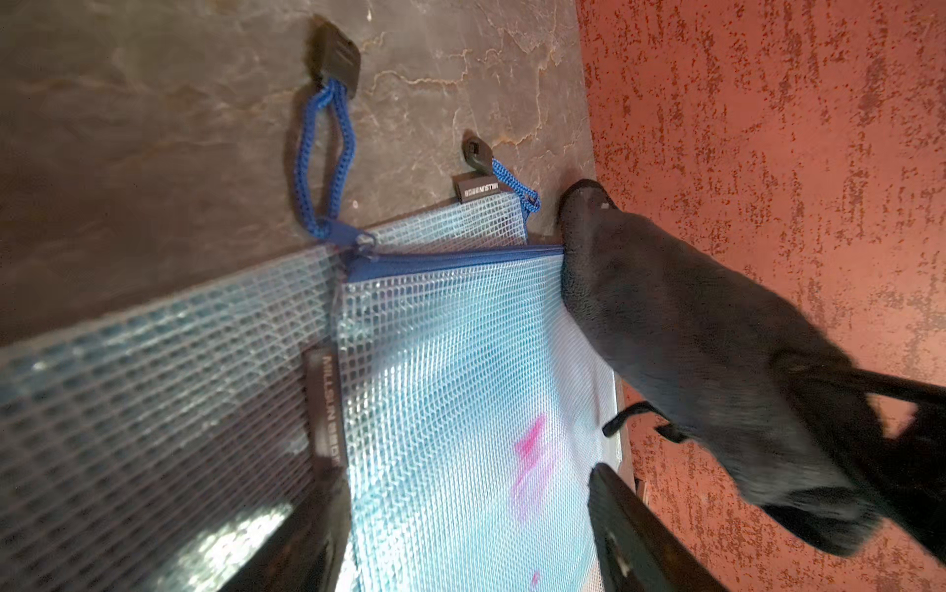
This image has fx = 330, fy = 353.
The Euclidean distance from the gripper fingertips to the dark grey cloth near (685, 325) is 0.18 m.
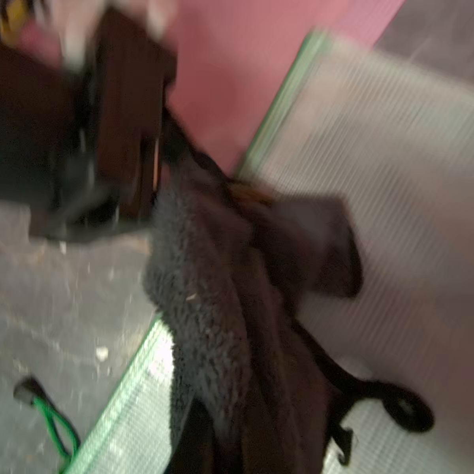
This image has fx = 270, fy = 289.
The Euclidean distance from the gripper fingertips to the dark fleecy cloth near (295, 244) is 0.10 m.
